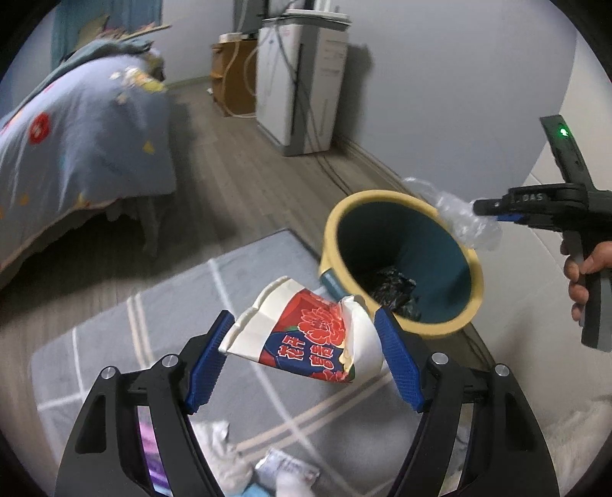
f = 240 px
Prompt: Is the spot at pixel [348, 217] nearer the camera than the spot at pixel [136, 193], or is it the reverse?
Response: spot at pixel [348, 217]

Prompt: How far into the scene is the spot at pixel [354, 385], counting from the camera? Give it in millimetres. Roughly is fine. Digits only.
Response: 219

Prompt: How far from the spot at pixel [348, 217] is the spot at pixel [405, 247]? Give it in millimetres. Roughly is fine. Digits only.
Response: 169

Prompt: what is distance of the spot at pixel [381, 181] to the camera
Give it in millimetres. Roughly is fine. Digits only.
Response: 864

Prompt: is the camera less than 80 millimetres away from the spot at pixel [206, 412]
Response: no

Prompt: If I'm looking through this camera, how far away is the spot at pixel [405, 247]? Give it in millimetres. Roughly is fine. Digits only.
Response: 449

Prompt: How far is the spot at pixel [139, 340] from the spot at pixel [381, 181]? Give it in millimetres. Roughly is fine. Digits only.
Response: 905

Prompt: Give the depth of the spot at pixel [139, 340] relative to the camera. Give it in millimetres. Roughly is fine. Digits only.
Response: 218

